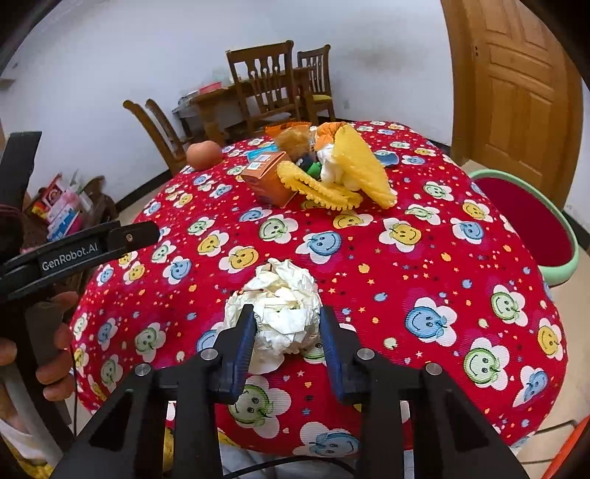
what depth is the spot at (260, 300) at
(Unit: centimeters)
12 centimeters.
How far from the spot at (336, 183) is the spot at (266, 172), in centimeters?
7 centimeters.
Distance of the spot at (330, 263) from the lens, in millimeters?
180 millimeters.
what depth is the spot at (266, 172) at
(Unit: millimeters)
223 millimeters.
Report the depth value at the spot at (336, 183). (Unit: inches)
8 inches.
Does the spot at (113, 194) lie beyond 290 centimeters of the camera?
Nope.
